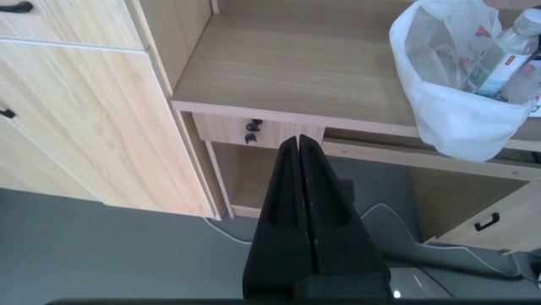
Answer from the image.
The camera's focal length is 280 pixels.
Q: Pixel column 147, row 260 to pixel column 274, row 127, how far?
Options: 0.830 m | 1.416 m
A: 0.830 m
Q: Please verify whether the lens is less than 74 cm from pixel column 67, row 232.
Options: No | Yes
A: No
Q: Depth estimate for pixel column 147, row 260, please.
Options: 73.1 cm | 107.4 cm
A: 107.4 cm
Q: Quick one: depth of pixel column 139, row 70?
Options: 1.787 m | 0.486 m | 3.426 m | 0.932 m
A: 0.486 m
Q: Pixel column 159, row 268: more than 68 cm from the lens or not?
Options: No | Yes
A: Yes
